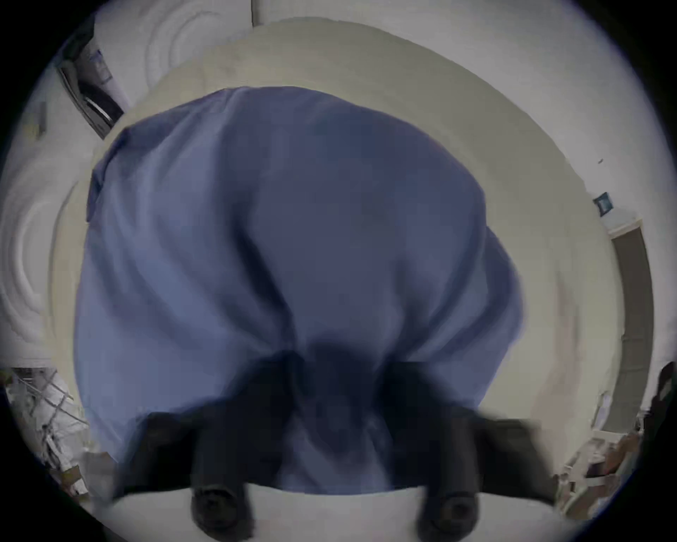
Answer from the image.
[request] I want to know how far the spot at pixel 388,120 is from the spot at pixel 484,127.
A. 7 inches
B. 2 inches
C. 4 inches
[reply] A
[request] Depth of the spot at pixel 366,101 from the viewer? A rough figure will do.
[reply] 5 inches
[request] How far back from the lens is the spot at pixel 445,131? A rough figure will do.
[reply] 6 inches
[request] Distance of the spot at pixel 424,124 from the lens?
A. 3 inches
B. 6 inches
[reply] B
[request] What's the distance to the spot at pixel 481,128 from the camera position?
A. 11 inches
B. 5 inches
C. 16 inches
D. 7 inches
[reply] D
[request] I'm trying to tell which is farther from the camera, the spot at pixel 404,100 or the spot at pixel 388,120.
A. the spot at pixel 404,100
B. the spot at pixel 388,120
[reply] A
